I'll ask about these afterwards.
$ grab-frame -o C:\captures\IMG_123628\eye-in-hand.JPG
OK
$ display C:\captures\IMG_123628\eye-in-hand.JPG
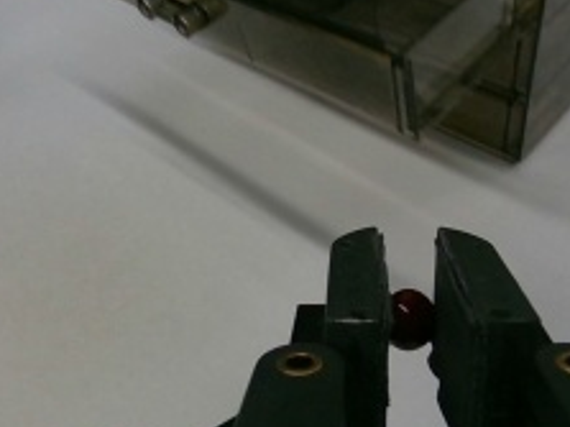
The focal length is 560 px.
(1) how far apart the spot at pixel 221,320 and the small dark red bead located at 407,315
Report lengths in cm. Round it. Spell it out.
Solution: fifteen centimetres
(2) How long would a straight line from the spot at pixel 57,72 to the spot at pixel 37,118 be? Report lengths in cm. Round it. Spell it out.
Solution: five centimetres
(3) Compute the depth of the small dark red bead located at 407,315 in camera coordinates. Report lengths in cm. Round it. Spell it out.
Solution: nine centimetres
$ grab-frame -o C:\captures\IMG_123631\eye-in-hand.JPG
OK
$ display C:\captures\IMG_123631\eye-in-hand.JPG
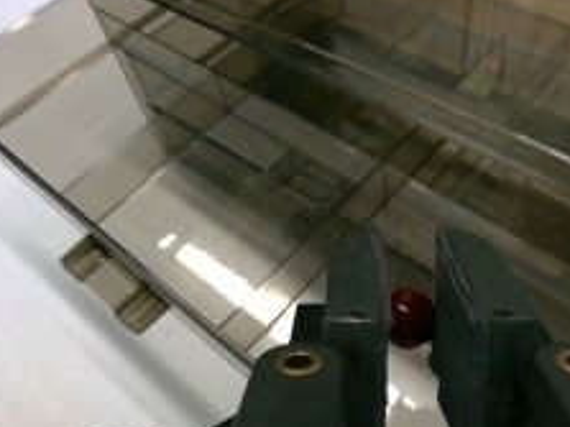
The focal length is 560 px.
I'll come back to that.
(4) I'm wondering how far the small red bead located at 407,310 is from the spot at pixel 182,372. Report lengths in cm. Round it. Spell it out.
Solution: fifteen centimetres
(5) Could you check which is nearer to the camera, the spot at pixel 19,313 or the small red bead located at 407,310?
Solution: the small red bead located at 407,310
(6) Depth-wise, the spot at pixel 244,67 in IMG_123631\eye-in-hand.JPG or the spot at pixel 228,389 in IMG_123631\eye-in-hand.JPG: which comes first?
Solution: the spot at pixel 244,67 in IMG_123631\eye-in-hand.JPG
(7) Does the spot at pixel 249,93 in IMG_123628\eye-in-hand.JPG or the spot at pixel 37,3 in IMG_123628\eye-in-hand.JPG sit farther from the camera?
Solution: the spot at pixel 37,3 in IMG_123628\eye-in-hand.JPG
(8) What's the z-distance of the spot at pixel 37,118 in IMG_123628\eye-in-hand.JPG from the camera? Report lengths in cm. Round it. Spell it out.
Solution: thirty-five centimetres
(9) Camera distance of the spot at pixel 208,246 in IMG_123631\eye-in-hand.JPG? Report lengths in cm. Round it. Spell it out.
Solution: twenty-six centimetres
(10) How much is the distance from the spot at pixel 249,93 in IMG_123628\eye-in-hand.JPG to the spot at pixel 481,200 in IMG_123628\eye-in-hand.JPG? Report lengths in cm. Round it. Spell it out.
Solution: fifteen centimetres
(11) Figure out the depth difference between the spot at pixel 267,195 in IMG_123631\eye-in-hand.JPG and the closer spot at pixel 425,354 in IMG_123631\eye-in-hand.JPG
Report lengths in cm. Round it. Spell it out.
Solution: five centimetres
